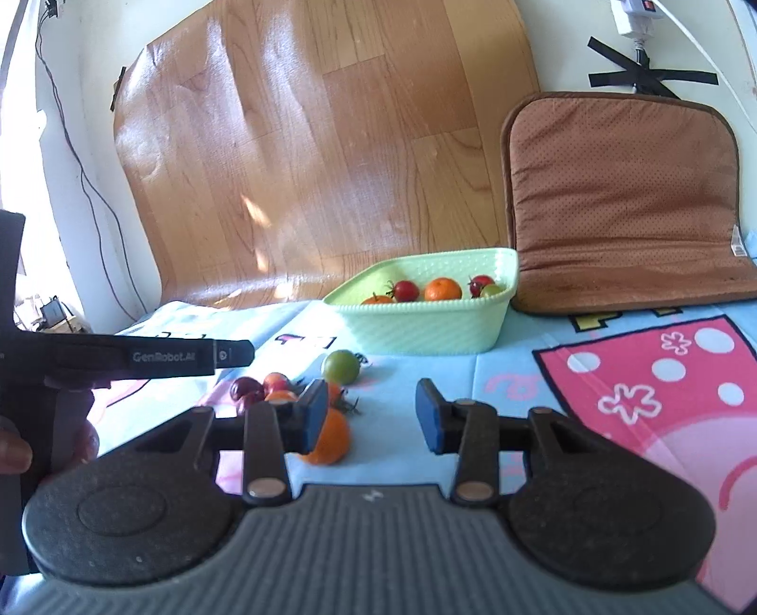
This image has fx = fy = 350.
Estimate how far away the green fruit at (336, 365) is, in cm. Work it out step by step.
True size: about 3.0 cm
Edges: (323, 361), (359, 372)
Size in pixels = sqrt((359 - 323)^2 + (372 - 361)^2) = 38 px
Distance from the camera = focal length * true size / size in pixels = 350 * 3.0 / 38 = 27.6 cm
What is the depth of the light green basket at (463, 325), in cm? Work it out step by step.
True size: about 14.2 cm
Edges: (337, 314), (511, 298)
Size in pixels = sqrt((511 - 337)^2 + (314 - 298)^2) = 175 px
Distance from the camera = focal length * true size / size in pixels = 350 * 14.2 / 175 = 28.4 cm
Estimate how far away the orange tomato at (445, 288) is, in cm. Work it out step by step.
True size: about 3.7 cm
Edges: (424, 290), (459, 287)
Size in pixels = sqrt((459 - 424)^2 + (290 - 287)^2) = 35 px
Distance from the camera = focal length * true size / size in pixels = 350 * 3.7 / 35 = 37.0 cm
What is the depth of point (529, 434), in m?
0.079
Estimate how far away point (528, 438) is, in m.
0.079
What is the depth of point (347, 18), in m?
0.355
